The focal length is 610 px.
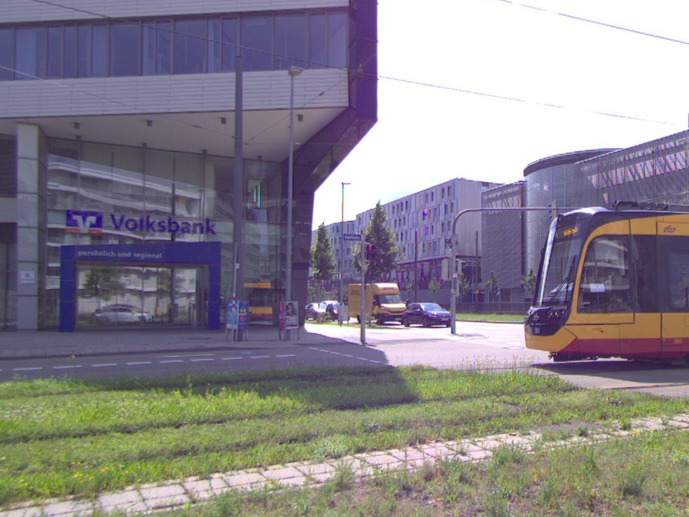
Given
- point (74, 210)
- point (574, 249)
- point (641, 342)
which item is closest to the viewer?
point (641, 342)

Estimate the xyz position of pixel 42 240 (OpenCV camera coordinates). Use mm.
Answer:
(-13158, -714, 29240)

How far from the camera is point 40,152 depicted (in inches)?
1149

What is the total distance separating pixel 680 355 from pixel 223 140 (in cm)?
2284

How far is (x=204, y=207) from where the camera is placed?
32.6 meters

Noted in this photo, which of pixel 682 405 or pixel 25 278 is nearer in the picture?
pixel 682 405

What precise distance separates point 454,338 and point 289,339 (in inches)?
205

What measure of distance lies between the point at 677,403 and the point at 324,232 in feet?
121

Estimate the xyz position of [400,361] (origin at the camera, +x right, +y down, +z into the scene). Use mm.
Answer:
(1200, 2089, 12768)

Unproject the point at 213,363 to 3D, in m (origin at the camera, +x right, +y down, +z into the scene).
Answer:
(-2.82, 2.23, 13.93)

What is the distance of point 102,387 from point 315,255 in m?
33.5

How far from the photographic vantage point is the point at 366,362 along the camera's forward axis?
1241 centimetres

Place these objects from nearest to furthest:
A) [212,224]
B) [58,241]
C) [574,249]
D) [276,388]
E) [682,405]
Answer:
1. [682,405]
2. [276,388]
3. [574,249]
4. [58,241]
5. [212,224]

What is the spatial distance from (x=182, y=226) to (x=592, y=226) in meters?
22.7

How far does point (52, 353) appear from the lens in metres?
15.8

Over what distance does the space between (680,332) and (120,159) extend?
2627cm

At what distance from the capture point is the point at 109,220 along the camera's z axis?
30.2m

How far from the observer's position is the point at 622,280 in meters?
12.5

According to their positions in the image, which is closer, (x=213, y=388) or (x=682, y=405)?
(x=682, y=405)

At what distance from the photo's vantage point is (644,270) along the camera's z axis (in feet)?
40.1

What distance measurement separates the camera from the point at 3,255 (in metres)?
29.7

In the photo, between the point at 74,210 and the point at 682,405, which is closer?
the point at 682,405

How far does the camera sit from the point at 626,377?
9996 millimetres
